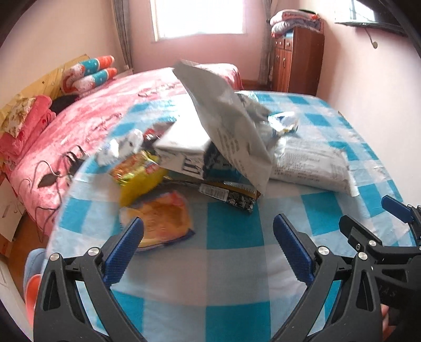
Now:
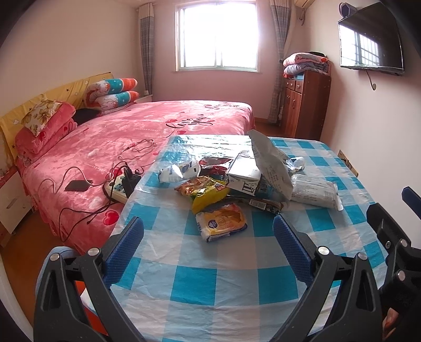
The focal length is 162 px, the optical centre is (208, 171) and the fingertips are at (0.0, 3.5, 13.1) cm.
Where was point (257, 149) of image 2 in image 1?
[191, 92]
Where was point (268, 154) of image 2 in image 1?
[212, 100]
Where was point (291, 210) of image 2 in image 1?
[276, 197]
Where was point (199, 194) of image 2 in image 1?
[125, 181]
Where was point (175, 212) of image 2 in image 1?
[105, 206]
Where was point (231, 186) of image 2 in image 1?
[165, 165]
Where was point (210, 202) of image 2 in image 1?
[139, 193]
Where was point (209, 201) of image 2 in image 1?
[137, 190]
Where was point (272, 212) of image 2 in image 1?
[240, 205]
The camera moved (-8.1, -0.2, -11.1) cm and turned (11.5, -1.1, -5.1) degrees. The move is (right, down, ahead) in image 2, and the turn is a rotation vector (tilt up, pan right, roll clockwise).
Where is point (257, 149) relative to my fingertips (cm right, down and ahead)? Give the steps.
Same point in image 1: (191, 92)
Lens distortion: small
With the camera's turn undone = (191, 92) rotated by (-11.5, 1.1, 5.1) degrees = (200, 128)
Disparity in x = 200 - 257 = -57 px
Pixels from centre = 200 - 208 = -8 px
Depth = (focal length × move right - pixels from centre × move ahead) / disparity = (162 × (-8.1) - (-8) × (-11.1)) / (-57) = (-1312.2 - 88.8) / (-57) = -1401 / (-57) = 24.6 cm
Right of the camera ≈ 7.8 cm
Down from the camera ≈ -3.6 cm
Offset = (right, down, depth) - fingertips = (7.8, -3.6, 24.6) - (0.0, 3.5, 13.1) = (7.8, -7.1, 11.5) cm
Is that point where the fingertips would close? no
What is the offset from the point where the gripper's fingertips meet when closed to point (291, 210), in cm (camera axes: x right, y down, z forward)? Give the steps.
Same point in image 1: (276, 197)
Lens distortion: too large to triangulate
Depth by eye ≈ 27.7 cm
Right of the camera ≈ 16.2 cm
Down from the camera ≈ 7.4 cm
Offset = (right, down, depth) - fingertips = (16.2, 7.4, 27.7) - (0.0, 3.5, 13.1) = (16.2, 3.9, 14.6) cm
Is that point where the fingertips would close? no
